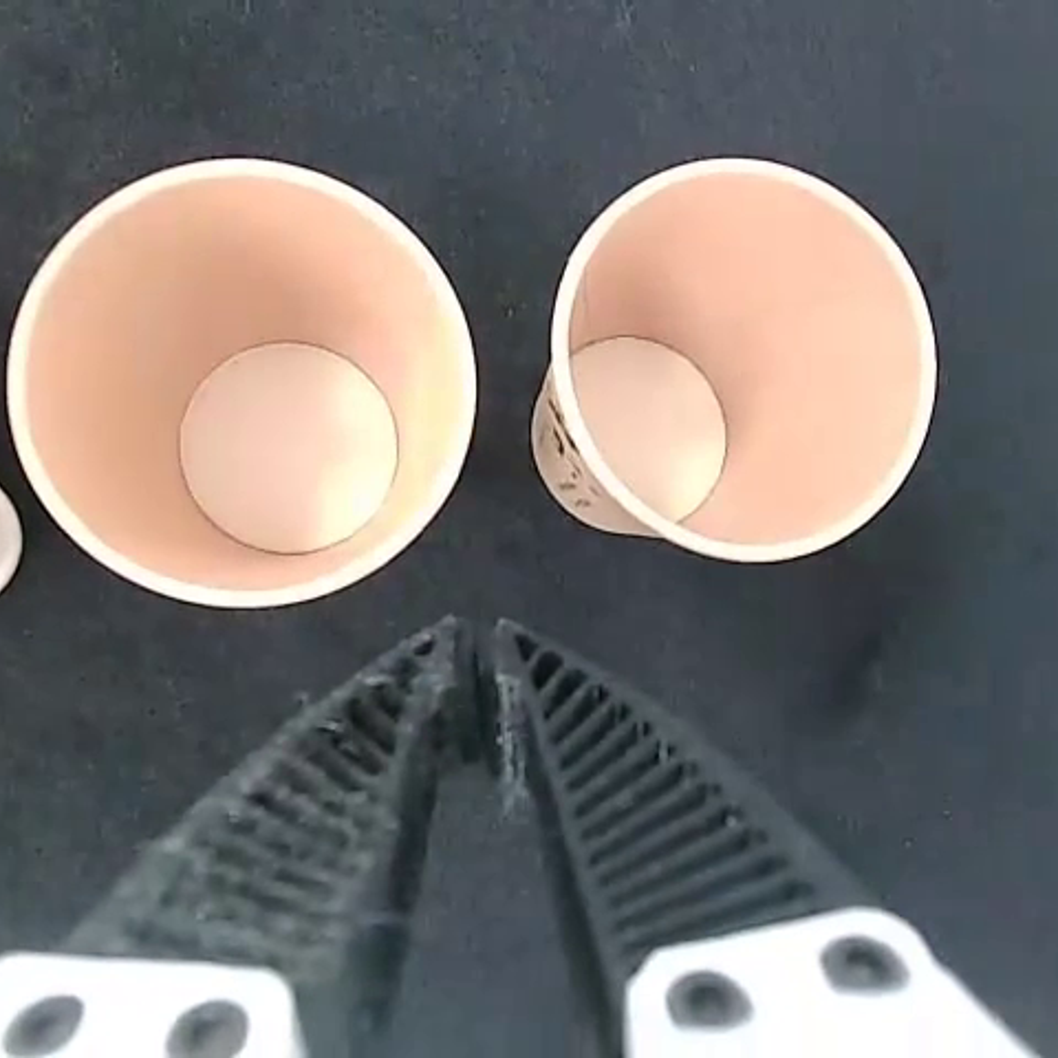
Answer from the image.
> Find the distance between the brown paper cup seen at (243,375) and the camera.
0.245 meters
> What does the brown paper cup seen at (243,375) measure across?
0.073 meters
